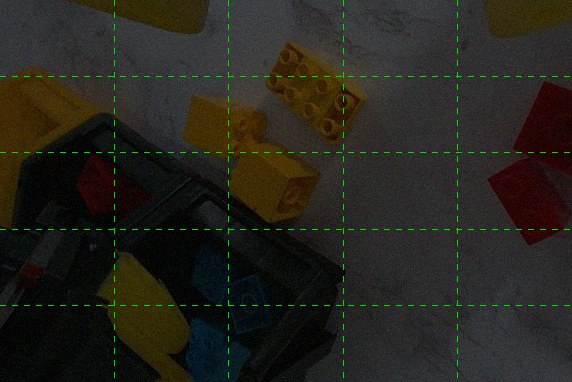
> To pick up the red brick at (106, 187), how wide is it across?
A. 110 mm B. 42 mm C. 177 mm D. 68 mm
B.
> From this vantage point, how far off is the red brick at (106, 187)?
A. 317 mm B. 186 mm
A.
